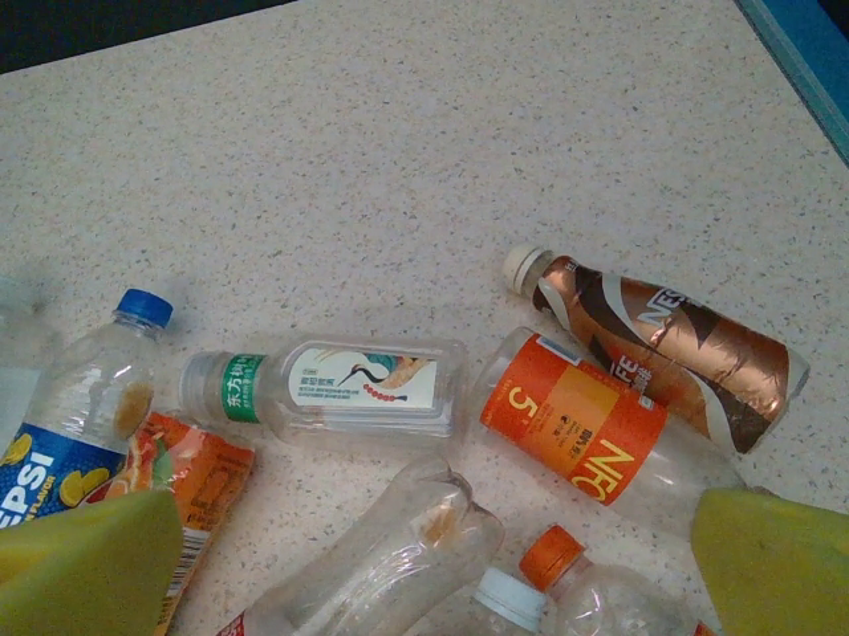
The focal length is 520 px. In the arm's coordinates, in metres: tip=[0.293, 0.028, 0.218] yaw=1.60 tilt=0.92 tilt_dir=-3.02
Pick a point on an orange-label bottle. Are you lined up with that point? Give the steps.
Orange-label bottle: at (576, 418)
Where the gripper would land if it went straight down: (477, 552)
Gap right in the picture ~ 0.051 m
Gap up in the picture ~ 0.058 m
Picture right, in the arm's axes = (cos(yaw), sin(yaw)) = (cos(1.60), sin(1.60)) = (-0.029, 1.000)
Picture up, in the arm's axes = (-sin(yaw), cos(yaw)) = (-1.000, -0.029)
Move = gap right * picture right + gap up * picture up = 0.051 * (-0.029, 1.000) + 0.058 * (-1.000, -0.029) = (-0.059, 0.049) m
Goal = tip + move = (0.293, 0.028) + (-0.059, 0.049) = (0.234, 0.077) m
Length of the move = sqrt((-0.059)**2 + 0.049**2) = 0.077 m
Lined up (within 0.02 m)? 0.077 >= 0.02, so no
